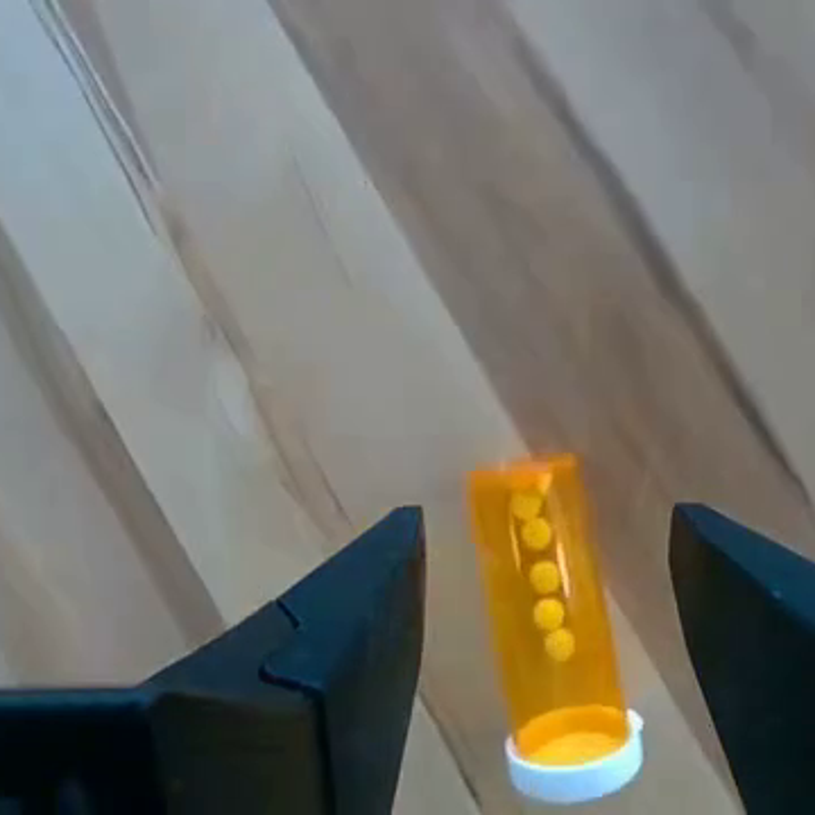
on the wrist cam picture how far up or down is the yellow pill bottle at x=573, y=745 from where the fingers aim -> Down 6.2 cm.
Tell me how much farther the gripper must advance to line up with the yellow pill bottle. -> Approximately 2.1 cm.
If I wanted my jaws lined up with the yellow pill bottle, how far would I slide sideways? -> Right 0.6 cm.
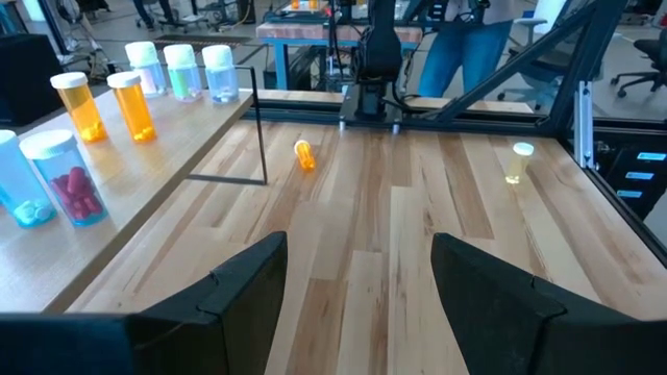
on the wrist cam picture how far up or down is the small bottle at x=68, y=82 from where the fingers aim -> Up 4.4 cm.
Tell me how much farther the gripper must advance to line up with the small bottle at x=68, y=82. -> Approximately 22.0 cm.
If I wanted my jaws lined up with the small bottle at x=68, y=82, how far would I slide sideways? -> Left 25.3 cm.
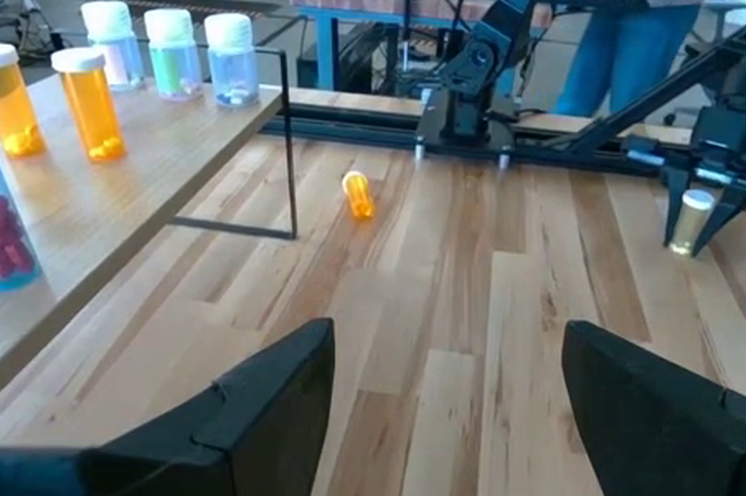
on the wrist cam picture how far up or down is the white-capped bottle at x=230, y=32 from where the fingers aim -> Up 7.5 cm.
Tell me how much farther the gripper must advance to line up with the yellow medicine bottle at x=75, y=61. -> Approximately 22.1 cm.
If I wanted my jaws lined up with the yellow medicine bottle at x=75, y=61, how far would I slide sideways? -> Left 20.1 cm.
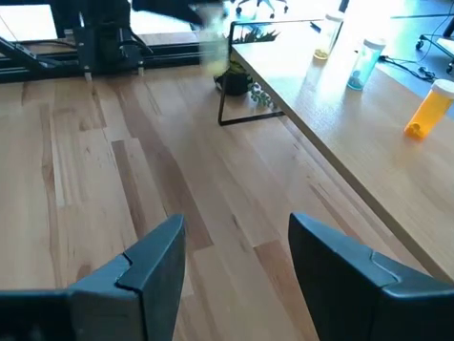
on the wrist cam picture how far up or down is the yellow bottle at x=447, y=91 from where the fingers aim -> Up 2.5 cm.
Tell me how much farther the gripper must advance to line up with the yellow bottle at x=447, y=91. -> Approximately 21.0 cm.
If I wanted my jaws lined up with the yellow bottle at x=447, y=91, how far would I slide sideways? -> Right 21.6 cm.
